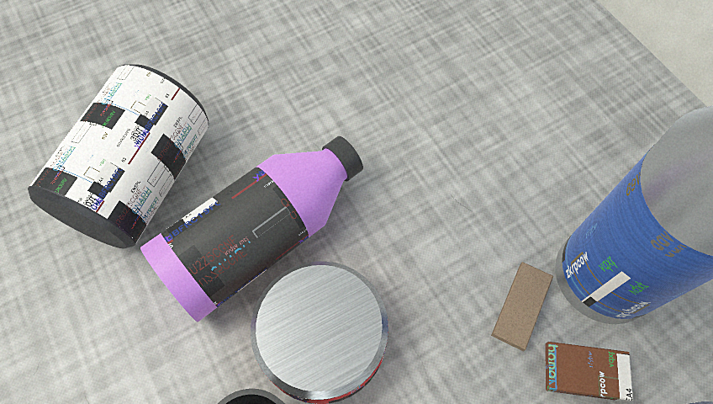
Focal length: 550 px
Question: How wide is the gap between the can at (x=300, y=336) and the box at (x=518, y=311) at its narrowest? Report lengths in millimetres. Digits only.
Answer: 69

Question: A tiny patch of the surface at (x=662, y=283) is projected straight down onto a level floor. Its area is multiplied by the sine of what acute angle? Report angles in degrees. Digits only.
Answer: 0

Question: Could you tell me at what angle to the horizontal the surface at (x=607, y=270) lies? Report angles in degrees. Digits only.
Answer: 90

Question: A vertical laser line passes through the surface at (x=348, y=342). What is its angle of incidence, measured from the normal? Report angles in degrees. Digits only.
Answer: 0

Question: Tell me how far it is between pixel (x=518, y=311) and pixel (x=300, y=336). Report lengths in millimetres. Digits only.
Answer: 145

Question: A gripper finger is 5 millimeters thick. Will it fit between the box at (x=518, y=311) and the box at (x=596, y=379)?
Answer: Yes.

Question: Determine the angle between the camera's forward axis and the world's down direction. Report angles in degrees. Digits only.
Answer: 25

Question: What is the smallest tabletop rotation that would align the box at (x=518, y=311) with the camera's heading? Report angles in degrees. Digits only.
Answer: 28

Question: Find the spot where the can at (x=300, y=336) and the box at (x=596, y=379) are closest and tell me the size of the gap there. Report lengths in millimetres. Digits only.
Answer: 104

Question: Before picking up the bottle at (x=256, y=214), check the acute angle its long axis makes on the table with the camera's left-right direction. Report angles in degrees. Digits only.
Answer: 40

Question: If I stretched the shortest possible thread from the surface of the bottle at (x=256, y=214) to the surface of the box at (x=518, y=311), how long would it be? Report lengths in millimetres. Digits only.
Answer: 128

